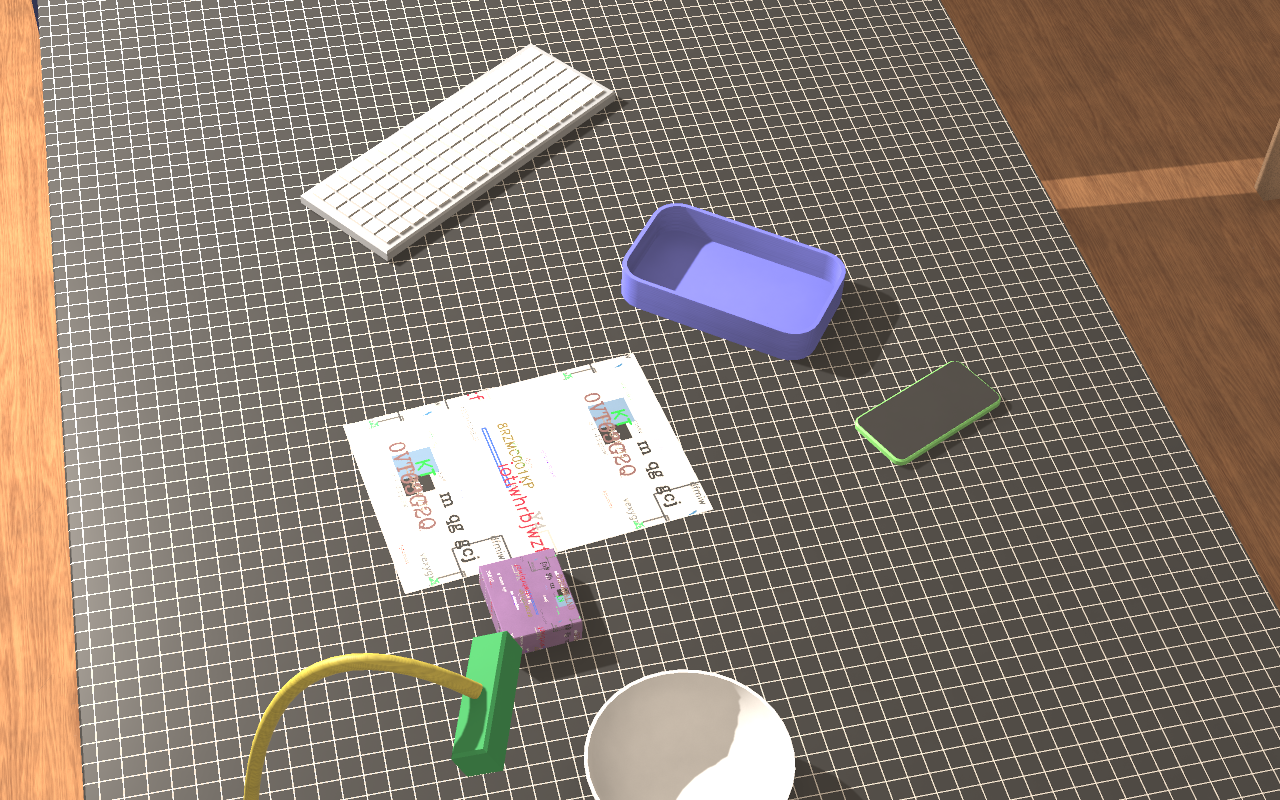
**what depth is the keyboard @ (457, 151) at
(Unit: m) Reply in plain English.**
The keyboard @ (457, 151) lies at roughly 2.11m from the camera.

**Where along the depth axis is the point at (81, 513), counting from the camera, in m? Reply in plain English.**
Looking through the camera, the point at (81, 513) is about 1.78m away.

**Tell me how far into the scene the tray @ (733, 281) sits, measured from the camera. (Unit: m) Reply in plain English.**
The depth at the tray @ (733, 281) is 2.01m.

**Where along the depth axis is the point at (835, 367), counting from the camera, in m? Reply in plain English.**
Relative to the camera, the point at (835, 367) sits at a depth of 1.94m.

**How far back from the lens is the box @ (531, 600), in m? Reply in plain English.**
The estimated depth of the box @ (531, 600) from the camera is 1.70m.

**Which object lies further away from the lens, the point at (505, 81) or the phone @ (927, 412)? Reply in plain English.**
Between the point at (505, 81) and the phone @ (927, 412), the one lying at greater depth is the point at (505, 81).

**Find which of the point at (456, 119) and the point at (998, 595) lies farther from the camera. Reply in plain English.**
When the point at (456, 119) and the point at (998, 595) are compared by camera distance, the farther is the point at (456, 119).

